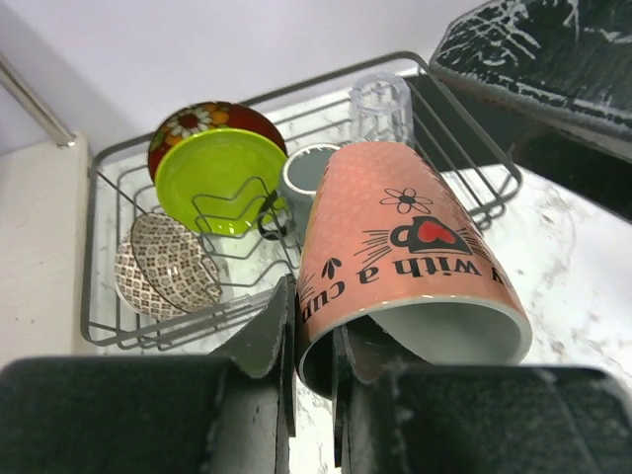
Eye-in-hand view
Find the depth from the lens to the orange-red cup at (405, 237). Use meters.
0.103 meters
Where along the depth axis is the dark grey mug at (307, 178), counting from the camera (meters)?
0.380 meters
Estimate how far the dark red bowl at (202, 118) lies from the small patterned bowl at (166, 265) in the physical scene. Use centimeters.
16.4 centimeters
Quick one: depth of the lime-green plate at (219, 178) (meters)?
0.422 meters
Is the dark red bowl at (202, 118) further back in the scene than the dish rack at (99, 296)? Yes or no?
No
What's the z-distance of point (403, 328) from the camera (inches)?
5.9 inches
